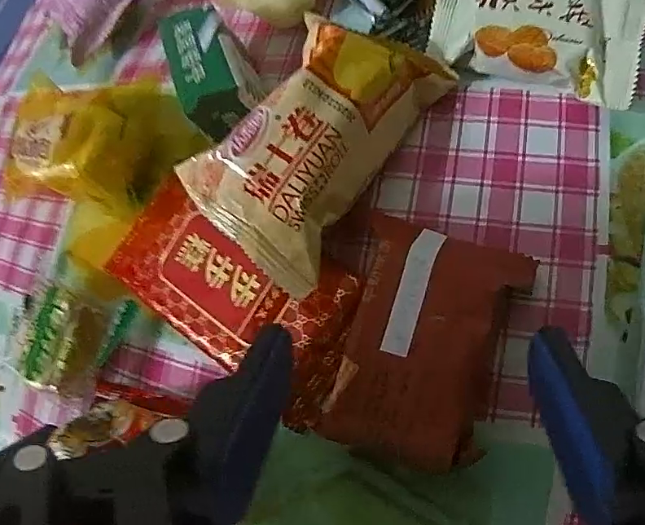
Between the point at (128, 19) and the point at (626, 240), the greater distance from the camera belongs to the point at (128, 19).
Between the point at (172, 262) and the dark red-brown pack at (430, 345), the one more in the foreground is the dark red-brown pack at (430, 345).
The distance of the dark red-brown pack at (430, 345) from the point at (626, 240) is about 8.0cm.
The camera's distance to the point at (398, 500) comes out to 15.2cm.
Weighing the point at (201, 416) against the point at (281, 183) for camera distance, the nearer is the point at (201, 416).
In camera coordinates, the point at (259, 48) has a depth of 22.9cm.
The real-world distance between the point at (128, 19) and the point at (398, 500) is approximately 29.9cm.
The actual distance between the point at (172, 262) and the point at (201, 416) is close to 11.7cm.
